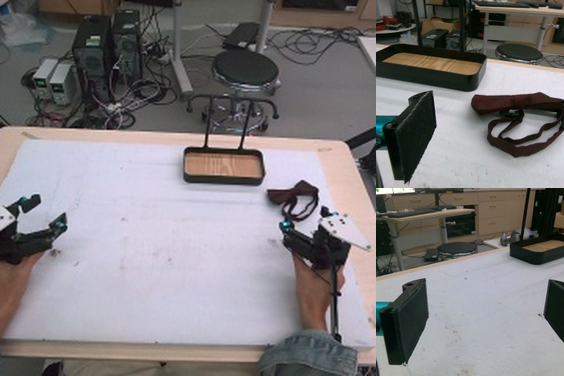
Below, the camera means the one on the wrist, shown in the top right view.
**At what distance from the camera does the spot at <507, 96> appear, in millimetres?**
~213 mm.

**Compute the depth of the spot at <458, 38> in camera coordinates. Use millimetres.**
~1631 mm.

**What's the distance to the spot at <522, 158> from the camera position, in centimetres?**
~16.7 cm.

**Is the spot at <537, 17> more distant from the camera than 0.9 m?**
Yes.

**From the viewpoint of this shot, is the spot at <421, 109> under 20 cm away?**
Yes.

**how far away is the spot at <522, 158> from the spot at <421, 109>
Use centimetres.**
~12.7 cm.

